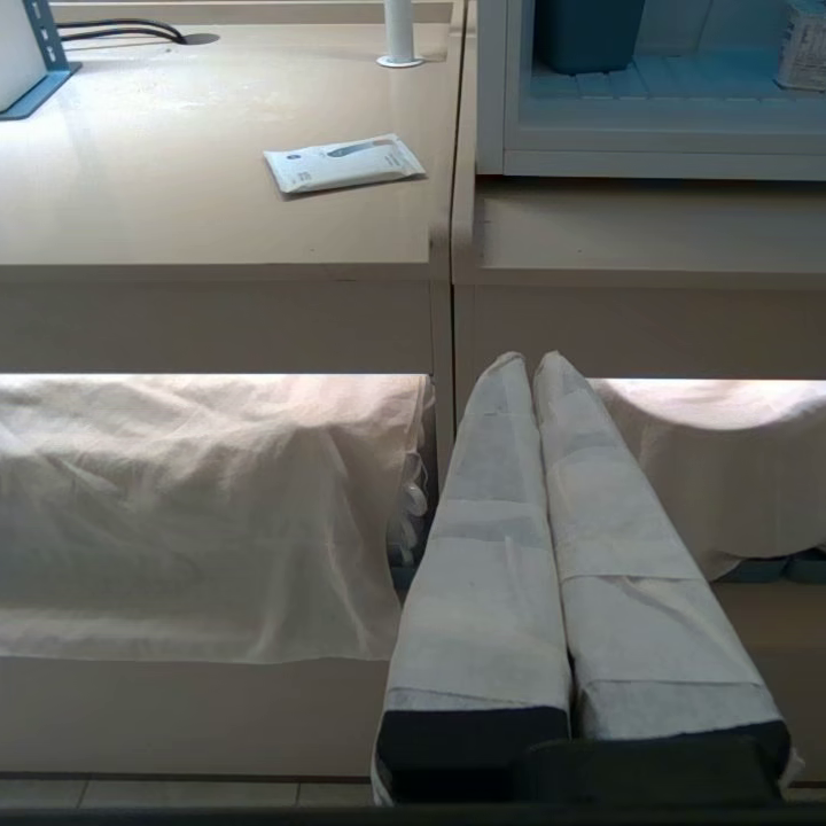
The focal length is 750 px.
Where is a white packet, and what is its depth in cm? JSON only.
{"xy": [360, 162], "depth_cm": 63.9}
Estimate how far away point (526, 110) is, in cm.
59.6
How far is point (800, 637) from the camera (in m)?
0.867
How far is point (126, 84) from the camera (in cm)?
83.6
